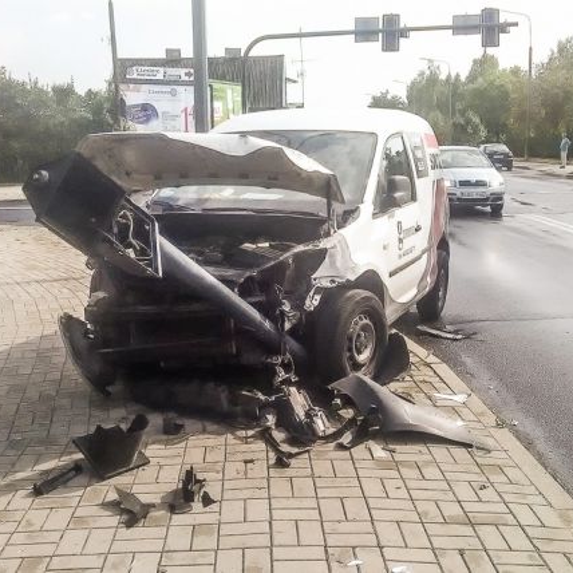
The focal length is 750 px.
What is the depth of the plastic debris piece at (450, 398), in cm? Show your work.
Edge pixels: (431, 395), (468, 397)
Real span ≈ 27.6 cm
Span in the image = √((468 − 431)² + (397 − 395)²) = 37 px
Depth = focal length × real span / span in the image = 750 × 27.6 / 37 = 559.5 cm
